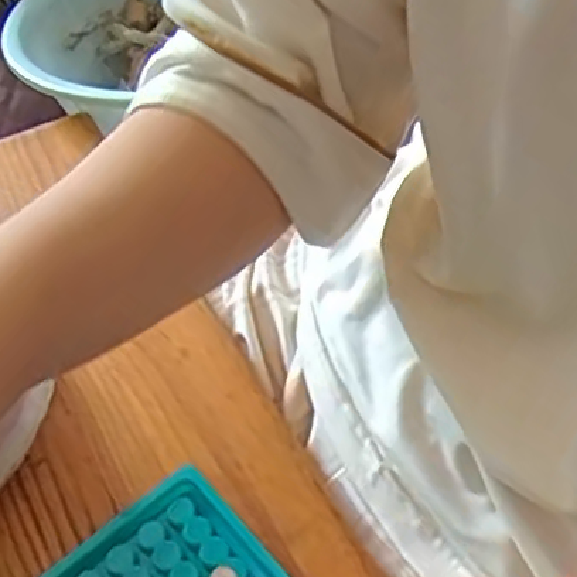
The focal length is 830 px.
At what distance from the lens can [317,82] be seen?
0.947 ft

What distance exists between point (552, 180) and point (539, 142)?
0.043 feet

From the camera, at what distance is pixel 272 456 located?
1.255 ft

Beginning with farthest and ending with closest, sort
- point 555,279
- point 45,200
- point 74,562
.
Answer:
point 74,562 → point 555,279 → point 45,200

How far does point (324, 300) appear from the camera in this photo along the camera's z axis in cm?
40.7

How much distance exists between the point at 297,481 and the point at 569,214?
6.93 inches

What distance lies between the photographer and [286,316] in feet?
1.425

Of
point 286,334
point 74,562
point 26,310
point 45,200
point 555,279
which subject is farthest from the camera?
point 286,334

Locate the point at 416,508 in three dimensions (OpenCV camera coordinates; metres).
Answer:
(0.054, 0.094, 0.364)

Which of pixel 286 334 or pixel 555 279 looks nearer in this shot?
pixel 555 279

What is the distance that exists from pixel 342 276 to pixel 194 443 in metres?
0.106

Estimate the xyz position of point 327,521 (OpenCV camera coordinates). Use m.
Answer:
(0.016, 0.099, 0.361)

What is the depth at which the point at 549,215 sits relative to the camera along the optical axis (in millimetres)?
267

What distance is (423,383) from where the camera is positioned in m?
0.353

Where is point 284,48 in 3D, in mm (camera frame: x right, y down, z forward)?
(-1, -82, 279)

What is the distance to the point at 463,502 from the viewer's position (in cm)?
34.5

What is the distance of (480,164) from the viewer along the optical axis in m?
0.273

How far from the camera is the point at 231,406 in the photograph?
39.9 cm

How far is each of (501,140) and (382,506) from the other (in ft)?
0.582

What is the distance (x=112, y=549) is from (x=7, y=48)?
0.367 metres

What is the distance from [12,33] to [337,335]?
0.357 m

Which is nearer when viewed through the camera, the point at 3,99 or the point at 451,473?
the point at 451,473

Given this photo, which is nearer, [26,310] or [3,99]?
[26,310]
